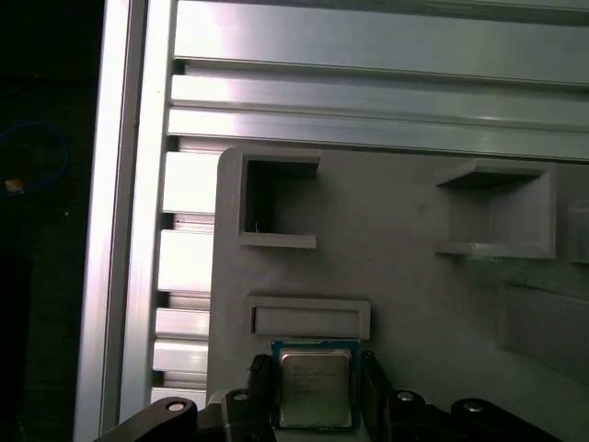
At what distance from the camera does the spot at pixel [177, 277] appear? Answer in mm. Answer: 186 millimeters
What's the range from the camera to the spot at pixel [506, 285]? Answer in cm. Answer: 17.9 centimeters
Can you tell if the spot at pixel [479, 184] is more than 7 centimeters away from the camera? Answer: Yes
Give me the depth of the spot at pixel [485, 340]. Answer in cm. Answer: 17.9 centimeters
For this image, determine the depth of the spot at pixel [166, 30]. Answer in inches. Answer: 7.4 inches
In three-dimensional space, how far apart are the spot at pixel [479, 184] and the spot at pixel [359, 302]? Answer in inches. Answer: 3.1 inches
